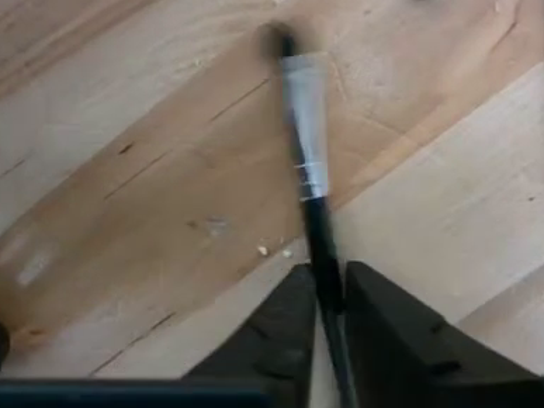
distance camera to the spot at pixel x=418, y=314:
76 millimeters.
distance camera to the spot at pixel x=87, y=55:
94 millimeters.
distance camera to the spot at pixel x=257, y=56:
95 millimeters.
